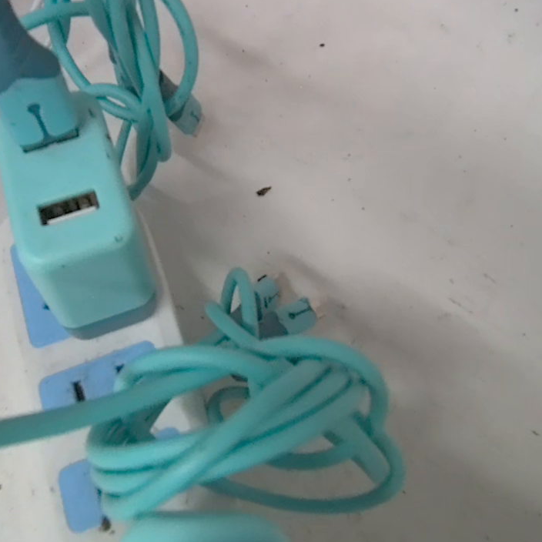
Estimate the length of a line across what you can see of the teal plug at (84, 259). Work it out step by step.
True size ≈ 4.4 cm
Opposite edges: (45, 144), (109, 331)
Size in the image = √((109 − 45)² + (331 − 144)²) = 198 px
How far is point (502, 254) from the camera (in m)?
0.173
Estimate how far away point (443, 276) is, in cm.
17.2
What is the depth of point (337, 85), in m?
0.197
